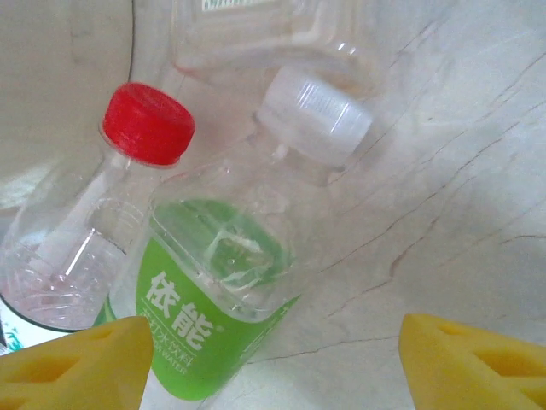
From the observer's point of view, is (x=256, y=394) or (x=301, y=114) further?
(x=256, y=394)

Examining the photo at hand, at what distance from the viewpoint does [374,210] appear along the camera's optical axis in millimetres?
125

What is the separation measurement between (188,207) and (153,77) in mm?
97

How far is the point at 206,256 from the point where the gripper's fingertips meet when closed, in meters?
0.029

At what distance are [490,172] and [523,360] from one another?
61 millimetres

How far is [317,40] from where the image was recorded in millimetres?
128

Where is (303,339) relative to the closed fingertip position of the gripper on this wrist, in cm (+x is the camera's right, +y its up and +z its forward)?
(1.3, -2.3, 5.3)

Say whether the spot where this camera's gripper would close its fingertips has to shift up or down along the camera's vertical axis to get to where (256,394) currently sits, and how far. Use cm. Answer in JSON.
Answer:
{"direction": "down", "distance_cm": 5.6}

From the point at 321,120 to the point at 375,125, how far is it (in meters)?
0.039

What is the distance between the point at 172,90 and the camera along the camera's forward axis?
0.535 ft

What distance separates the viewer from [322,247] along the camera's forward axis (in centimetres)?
13.7

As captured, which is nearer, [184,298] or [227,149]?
[184,298]

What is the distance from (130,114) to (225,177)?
0.146ft

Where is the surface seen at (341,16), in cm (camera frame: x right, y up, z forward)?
(2.7, 7.0, 12.3)

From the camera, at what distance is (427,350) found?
0.078m

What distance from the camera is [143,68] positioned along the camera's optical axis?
17.0 cm

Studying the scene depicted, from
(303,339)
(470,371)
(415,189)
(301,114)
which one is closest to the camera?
(470,371)

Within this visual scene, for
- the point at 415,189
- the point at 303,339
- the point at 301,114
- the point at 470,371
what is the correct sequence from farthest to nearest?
1. the point at 303,339
2. the point at 415,189
3. the point at 301,114
4. the point at 470,371

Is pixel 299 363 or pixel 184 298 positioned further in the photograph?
pixel 299 363

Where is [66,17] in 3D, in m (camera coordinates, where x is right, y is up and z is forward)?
(-0.084, 0.079, 0.139)

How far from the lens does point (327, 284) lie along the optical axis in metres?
0.137

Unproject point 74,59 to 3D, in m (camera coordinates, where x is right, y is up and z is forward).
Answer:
(-0.087, 0.066, 0.148)

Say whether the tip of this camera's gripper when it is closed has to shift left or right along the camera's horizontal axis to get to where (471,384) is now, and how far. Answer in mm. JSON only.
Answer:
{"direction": "right", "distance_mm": 36}

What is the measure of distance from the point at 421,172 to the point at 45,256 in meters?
0.153

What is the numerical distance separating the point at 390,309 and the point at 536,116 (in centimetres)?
7.9

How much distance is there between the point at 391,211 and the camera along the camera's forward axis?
0.123m

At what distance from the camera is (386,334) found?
12.8 centimetres
